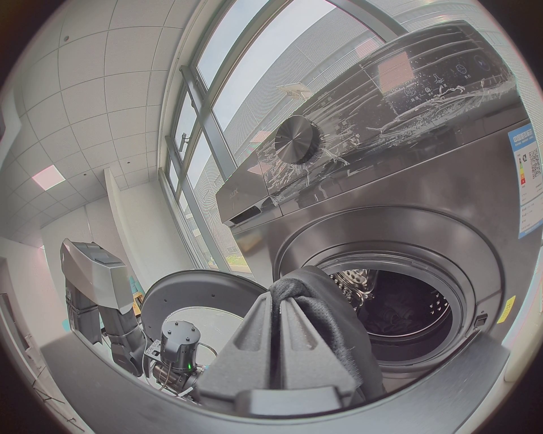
Query: What distance separates the control knob at pixel x=296, y=139 from the camera? Tell me briefly.
Result: That's 160 millimetres.
Query: In three-dimensional space, how far apart are the control knob at pixel x=296, y=139 and the spot at pixel x=159, y=107? Tell me briefly.
Result: I'd say 2759 millimetres.
Query: How much distance separates the camera from the spot at pixel x=390, y=134? Tell me briefly.
Result: The spot at pixel x=390, y=134 sits about 100 millimetres away.
